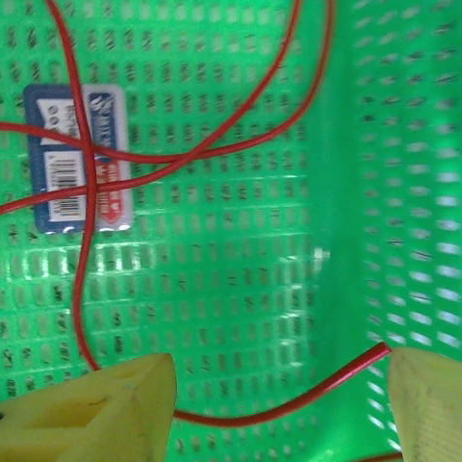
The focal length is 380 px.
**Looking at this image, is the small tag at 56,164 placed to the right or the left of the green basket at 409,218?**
left

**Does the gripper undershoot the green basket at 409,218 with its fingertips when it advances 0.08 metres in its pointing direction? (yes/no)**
No.

